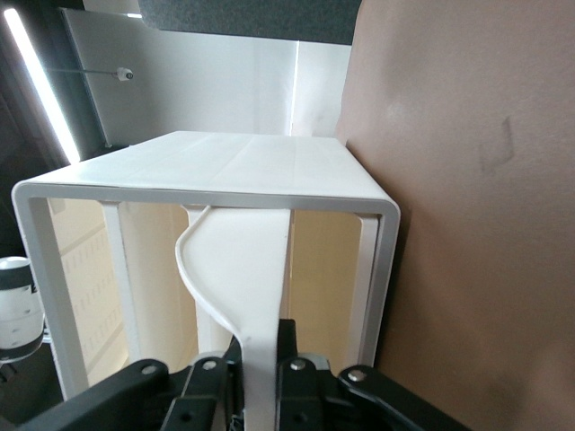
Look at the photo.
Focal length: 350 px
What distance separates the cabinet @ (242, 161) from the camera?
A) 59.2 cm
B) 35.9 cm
B
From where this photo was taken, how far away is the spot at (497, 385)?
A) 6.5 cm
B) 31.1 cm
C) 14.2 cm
C
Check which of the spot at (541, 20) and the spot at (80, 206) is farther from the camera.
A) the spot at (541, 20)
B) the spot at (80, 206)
B
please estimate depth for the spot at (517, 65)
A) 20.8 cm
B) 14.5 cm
B
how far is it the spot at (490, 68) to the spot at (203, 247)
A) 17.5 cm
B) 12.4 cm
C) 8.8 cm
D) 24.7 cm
A
